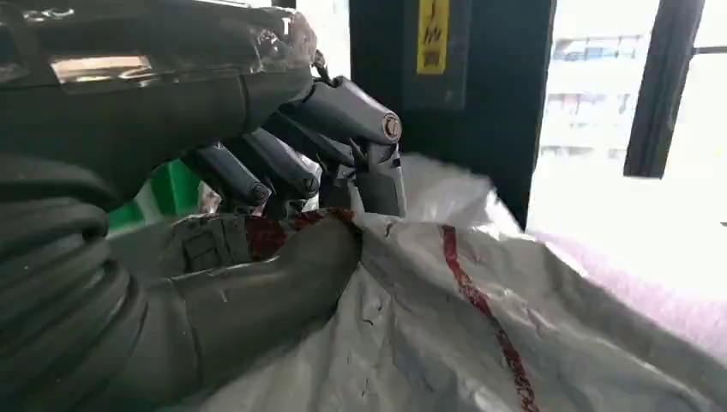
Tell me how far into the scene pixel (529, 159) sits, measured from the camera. 30.2cm
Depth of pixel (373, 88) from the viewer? 33.3cm
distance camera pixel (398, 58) 31.8cm
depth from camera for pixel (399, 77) 32.2cm
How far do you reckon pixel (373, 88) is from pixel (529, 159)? 14.8cm
